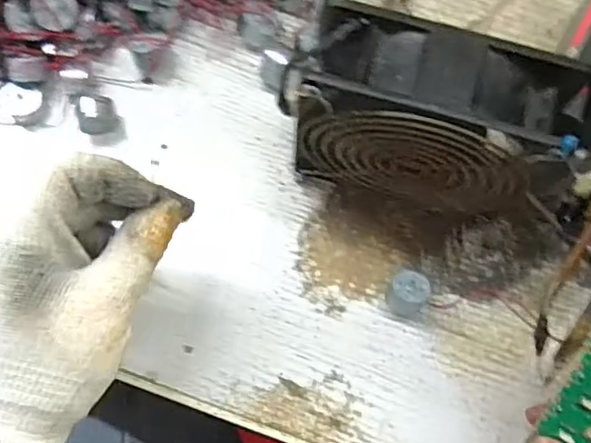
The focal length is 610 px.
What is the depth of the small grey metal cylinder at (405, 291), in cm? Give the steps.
Edges: (408, 269), (408, 319)
True span ≈ 2.9 cm
Apparent span = 319 - 269 = 50 px
Depth = focal length × true span / apparent span = 610 × 2.9 / 50 = 35.4 cm
